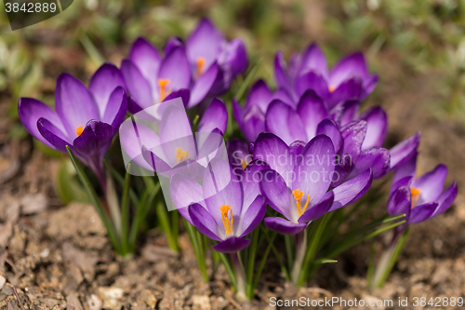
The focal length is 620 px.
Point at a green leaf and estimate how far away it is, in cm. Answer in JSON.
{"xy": [96, 202], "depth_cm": 33.9}
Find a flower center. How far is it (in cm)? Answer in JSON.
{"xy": [226, 219], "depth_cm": 29.6}
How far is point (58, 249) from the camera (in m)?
0.366
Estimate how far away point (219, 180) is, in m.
0.297
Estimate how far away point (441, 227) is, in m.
0.422
